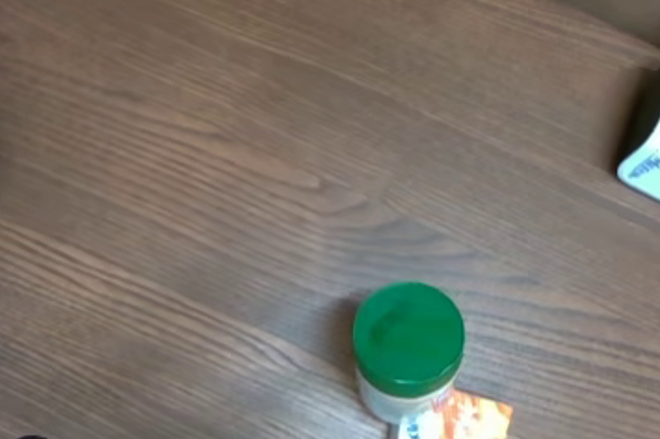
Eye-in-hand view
Could a parallel gripper set to 140 mm close around the green-lidded jar? (yes/no)
Answer: Yes
The green-lidded jar is how far from the camera?
Answer: 355 mm
